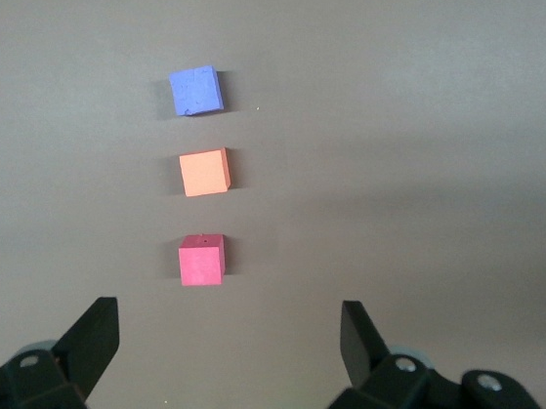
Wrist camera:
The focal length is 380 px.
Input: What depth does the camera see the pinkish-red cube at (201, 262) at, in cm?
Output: ~55.9 cm
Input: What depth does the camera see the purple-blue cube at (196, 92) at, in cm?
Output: ~51.9 cm
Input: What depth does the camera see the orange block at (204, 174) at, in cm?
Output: ~53.7 cm
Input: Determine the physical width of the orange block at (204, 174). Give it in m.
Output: ~0.068 m
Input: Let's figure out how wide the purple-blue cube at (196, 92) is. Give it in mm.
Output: ~64 mm
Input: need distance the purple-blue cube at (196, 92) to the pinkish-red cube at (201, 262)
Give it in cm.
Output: ~24.5 cm
